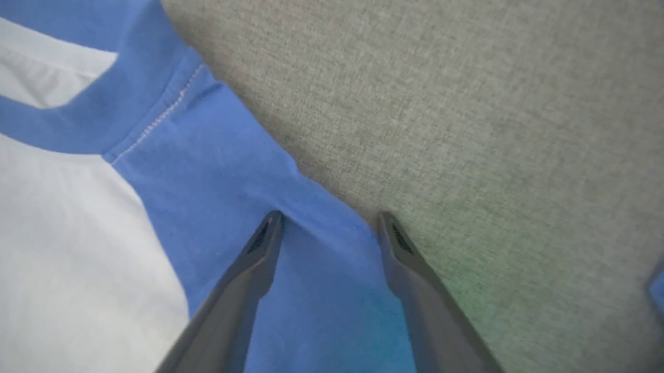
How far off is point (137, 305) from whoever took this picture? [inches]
Estimated at 4 in.
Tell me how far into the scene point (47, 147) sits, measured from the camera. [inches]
That's 4 in.
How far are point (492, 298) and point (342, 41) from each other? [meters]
It's about 0.12 m.
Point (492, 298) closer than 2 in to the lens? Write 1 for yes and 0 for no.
0
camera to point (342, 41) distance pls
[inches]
Depth: 4 in.
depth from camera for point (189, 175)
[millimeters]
I'd estimate 98 mm.
